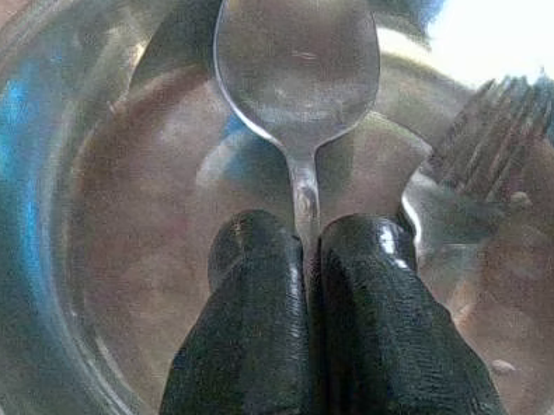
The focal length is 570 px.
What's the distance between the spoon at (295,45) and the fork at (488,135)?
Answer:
5.9 cm
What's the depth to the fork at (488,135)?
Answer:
15.4 cm
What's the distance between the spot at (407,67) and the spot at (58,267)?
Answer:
11.0 cm
